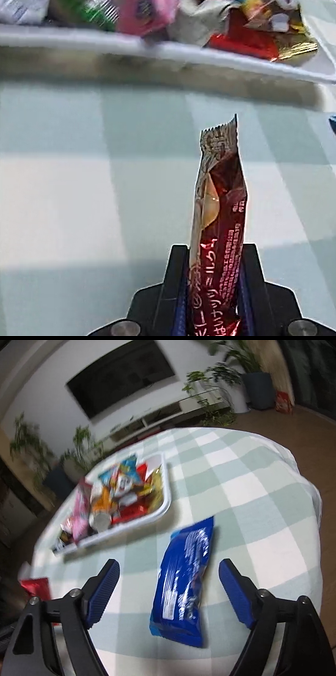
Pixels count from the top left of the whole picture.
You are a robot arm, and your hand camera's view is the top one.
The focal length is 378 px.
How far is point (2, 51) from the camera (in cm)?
17.6
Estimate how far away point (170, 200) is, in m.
0.175
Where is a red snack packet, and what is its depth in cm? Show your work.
Location: (219, 253)
Endpoints: (190, 254), (240, 255)
Apparent size = √((240 - 190)² + (255 - 254)²) = 50 px
True size ≈ 1.4 cm
Depth = focal length × true size / apparent size = 378 × 1.4 / 50 = 10.6 cm
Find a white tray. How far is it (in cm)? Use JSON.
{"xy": [78, 42], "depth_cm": 16.6}
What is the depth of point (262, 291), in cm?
9.5
